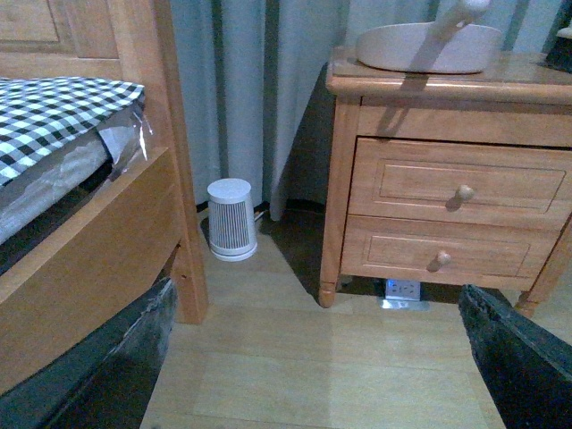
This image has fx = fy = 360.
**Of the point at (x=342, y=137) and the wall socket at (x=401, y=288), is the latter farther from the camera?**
yes

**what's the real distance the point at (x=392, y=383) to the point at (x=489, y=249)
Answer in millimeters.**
approx 308 mm

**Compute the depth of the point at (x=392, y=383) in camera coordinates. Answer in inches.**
It's 26 in away.

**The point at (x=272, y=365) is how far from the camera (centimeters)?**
69 cm from the camera.

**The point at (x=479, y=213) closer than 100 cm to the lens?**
yes

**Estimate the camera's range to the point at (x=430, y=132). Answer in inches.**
22 in.

